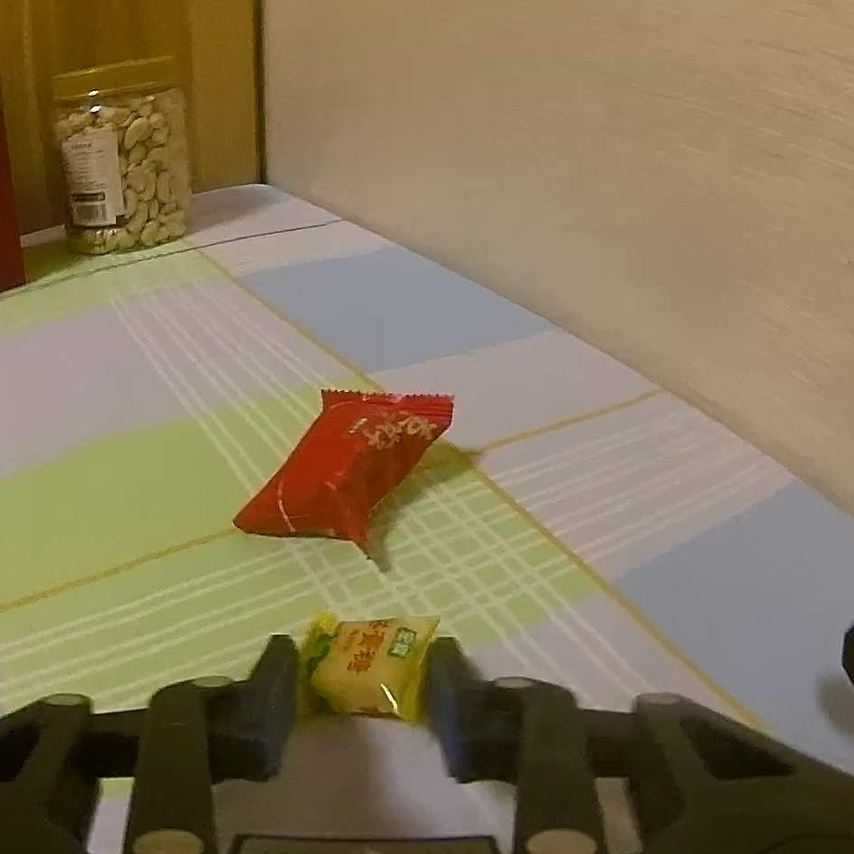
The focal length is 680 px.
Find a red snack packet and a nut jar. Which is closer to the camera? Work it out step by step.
Red snack packet: pixel (360, 448), depth: about 20.4 cm
Nut jar: pixel (120, 118), depth: about 38.1 cm
Comparison: 20.4 < 38.1
Closer to the camera: red snack packet
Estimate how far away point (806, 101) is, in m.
0.179
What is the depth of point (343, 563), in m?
0.205
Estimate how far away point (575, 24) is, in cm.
25.4
